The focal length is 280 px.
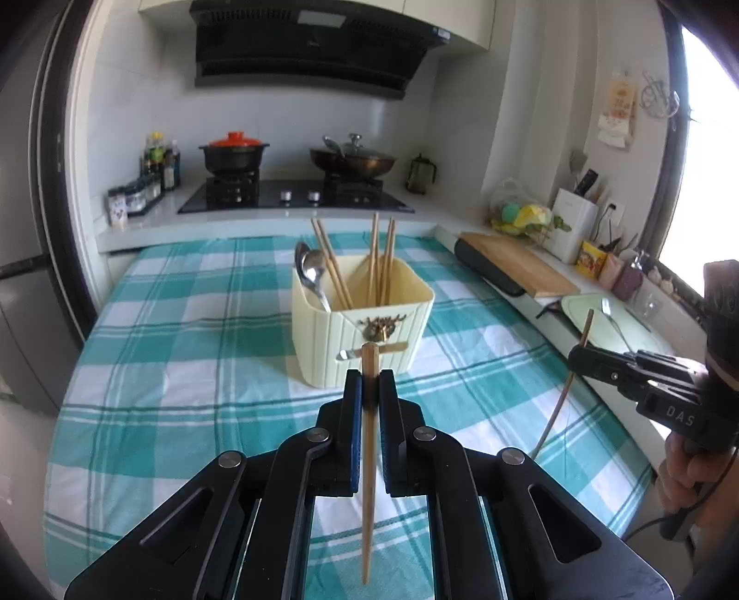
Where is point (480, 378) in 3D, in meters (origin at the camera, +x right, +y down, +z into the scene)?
(0.175, 0.113, 0.408)

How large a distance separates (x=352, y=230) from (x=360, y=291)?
40.2 centimetres

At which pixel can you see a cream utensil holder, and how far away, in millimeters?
[362,322], 306 millimeters

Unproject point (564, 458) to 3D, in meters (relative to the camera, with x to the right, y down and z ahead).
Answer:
(0.277, 0.215, 0.288)

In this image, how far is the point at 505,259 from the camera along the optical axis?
646 mm

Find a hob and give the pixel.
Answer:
(296, 196)

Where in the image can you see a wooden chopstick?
(368,485)

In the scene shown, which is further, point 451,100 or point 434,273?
point 451,100

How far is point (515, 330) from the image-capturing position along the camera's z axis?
1.737 feet

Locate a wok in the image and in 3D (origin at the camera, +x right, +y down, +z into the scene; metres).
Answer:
[354, 159], at (-0.042, -0.461, 0.821)

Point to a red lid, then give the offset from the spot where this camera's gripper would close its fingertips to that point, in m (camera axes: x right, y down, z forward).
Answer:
(235, 141), offset (-0.421, -0.562, 0.603)

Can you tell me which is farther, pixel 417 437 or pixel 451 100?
pixel 451 100

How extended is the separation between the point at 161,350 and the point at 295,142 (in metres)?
1.050

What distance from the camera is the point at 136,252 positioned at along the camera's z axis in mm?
570

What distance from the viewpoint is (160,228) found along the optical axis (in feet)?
1.869

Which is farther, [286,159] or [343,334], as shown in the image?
[286,159]

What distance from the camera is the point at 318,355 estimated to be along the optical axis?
0.319 metres

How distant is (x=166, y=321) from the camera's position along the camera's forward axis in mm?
393

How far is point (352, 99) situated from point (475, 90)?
52.6 centimetres

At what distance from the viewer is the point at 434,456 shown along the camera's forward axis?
0.225 ft

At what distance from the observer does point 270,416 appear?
305 mm

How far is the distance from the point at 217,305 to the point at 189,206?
45.5 cm

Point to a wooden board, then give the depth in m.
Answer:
(517, 266), 0.623 m
